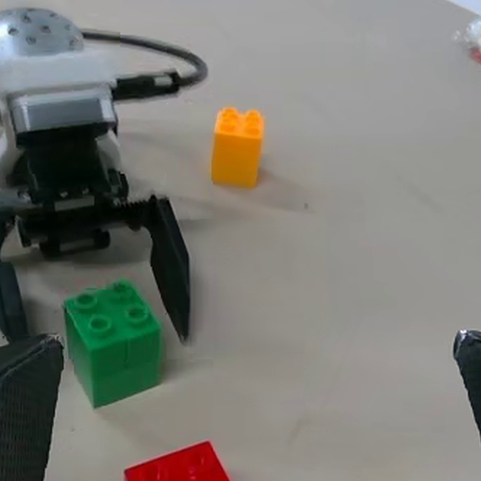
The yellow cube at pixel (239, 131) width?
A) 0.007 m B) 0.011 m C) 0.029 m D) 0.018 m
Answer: C
